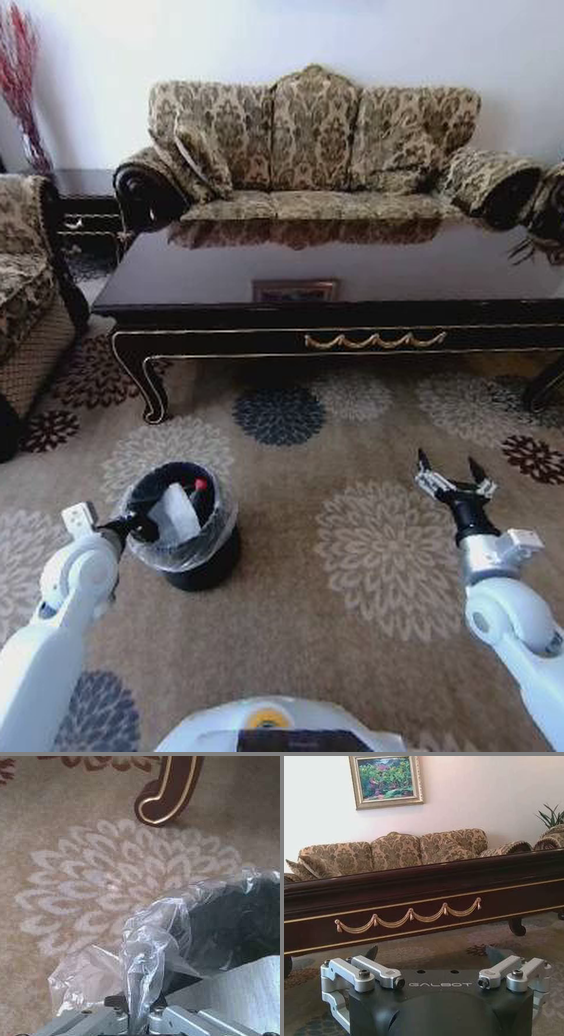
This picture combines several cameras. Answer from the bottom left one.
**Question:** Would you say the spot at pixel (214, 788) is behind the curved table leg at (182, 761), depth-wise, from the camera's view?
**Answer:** Yes

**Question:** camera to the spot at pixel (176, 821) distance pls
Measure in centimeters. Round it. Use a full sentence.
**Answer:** The spot at pixel (176, 821) appears at a camera distance of 73 cm.

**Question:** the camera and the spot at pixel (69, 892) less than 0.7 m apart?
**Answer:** Yes

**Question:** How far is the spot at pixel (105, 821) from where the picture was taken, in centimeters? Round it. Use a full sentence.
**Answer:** From where the picture was taken, the spot at pixel (105, 821) is about 68 cm away.

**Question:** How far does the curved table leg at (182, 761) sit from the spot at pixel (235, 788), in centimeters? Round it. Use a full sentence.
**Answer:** The curved table leg at (182, 761) lies at a distance from the spot at pixel (235, 788) of about 29 cm.

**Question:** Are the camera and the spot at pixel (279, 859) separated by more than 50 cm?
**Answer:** Yes

